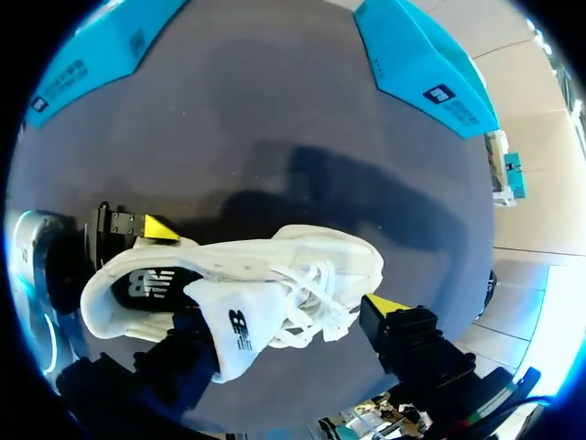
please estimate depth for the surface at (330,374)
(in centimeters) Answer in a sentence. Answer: From where the picture was taken, the surface at (330,374) is about 24.5 centimetres away.
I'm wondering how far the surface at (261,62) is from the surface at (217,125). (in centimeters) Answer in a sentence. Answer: The actual distance between the surface at (217,125) and the surface at (261,62) is close to 12.0 centimetres.
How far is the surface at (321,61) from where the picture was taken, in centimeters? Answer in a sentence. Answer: From the look of it, the surface at (321,61) is 22.4 centimetres from the camera.
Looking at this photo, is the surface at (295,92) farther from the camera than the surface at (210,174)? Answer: Yes.
